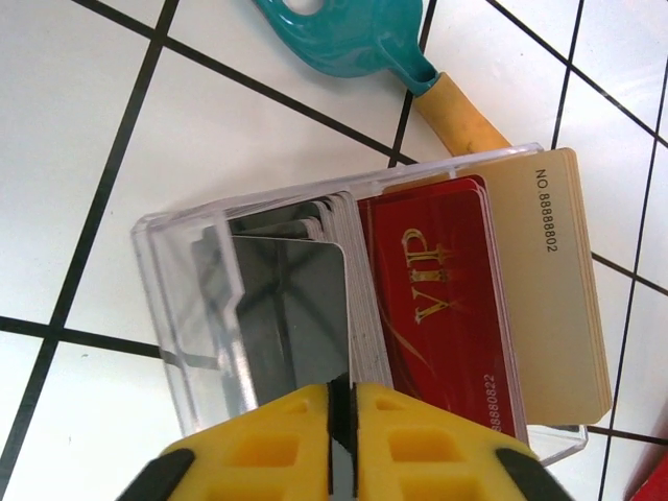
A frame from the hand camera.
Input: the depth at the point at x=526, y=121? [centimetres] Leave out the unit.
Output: 21.9
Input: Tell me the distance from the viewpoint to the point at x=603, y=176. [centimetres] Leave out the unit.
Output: 25.2
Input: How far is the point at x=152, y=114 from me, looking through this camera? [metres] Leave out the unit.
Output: 0.135
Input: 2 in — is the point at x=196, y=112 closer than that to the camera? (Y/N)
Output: N
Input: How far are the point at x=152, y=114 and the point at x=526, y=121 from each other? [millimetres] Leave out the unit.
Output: 185
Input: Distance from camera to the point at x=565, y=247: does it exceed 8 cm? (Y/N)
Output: Y
